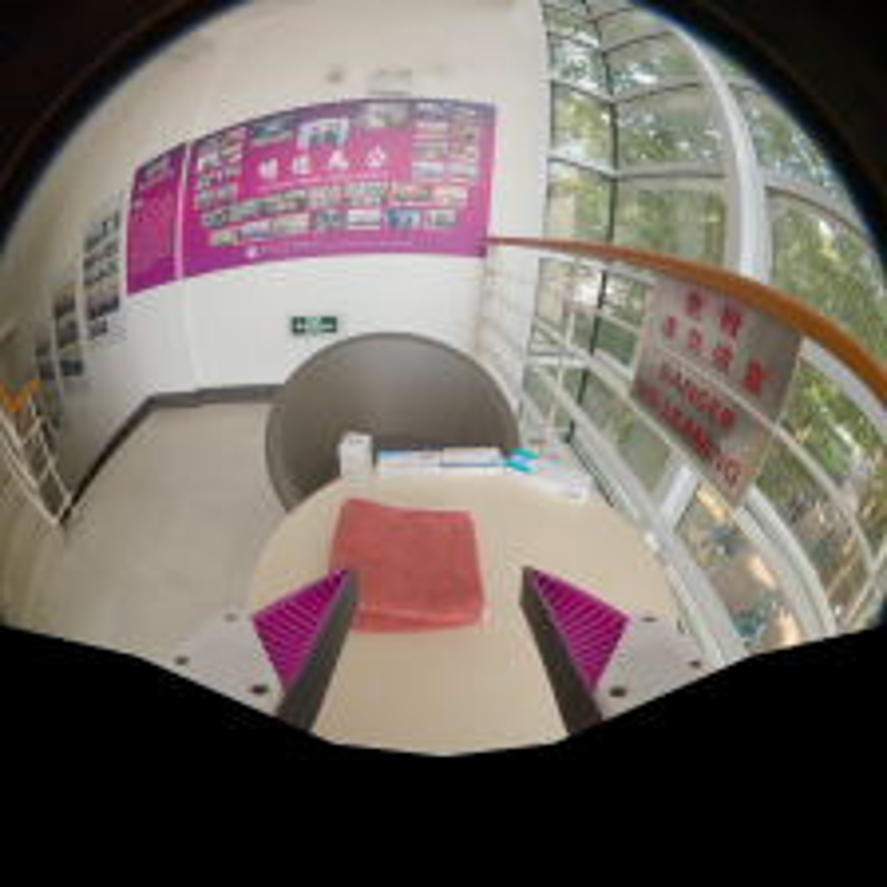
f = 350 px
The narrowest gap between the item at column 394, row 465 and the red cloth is 118 millimetres.
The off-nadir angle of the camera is 58 deg.
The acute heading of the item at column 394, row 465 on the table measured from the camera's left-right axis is 7 deg.
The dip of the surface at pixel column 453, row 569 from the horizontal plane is 3 deg.
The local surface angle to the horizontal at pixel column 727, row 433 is 89 deg.
